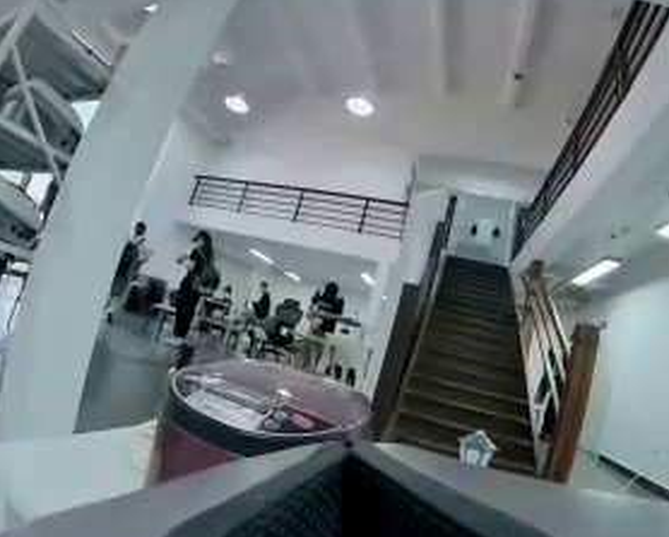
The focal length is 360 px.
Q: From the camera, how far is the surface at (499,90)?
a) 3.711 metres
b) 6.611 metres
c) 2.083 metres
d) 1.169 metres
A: b)
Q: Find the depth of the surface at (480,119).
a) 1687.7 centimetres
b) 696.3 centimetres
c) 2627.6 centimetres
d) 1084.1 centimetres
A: b)
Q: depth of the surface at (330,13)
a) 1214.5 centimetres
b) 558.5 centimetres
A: b)
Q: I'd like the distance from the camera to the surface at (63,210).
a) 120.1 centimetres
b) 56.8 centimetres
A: a)
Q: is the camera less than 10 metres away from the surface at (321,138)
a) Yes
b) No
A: a)
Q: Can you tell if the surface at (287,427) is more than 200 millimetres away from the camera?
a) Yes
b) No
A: a)
